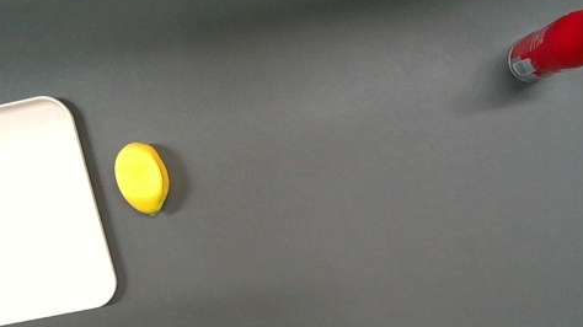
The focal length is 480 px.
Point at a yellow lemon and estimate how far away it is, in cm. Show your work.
Pixel: (139, 169)
Opposite edges: (126, 145), (158, 210)
Span in pixels = sqrt((158 - 126)^2 + (210 - 145)^2) = 72 px
Actual span ≈ 8.3 cm
Depth = focal length * actual span / span in pixels = 480 * 8.3 / 72 = 55.3 cm
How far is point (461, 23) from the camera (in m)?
0.552
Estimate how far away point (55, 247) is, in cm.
59.7
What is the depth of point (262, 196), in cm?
58.7
